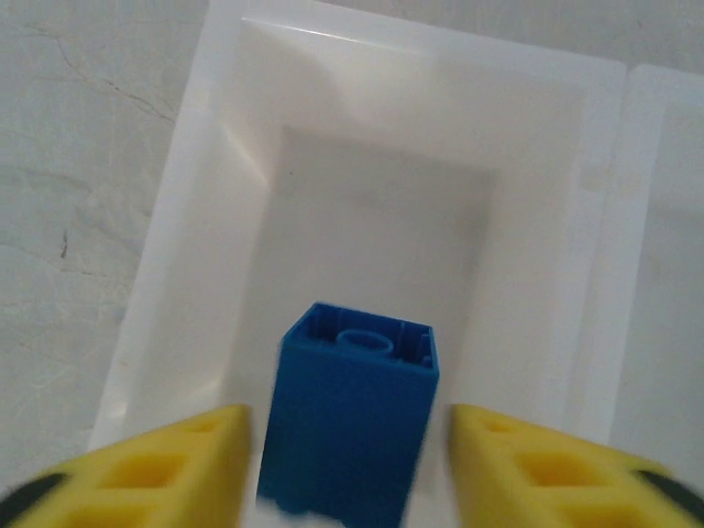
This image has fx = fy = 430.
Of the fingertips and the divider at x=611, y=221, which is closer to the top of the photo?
the divider at x=611, y=221
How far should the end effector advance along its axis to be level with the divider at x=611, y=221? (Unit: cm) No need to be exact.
4cm
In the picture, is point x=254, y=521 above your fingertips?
no
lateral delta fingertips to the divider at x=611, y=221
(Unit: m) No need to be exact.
right 0.07m
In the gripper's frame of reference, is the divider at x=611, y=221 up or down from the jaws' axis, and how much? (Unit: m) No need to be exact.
up 0.03m
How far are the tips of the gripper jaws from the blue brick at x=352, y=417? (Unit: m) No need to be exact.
0.01m
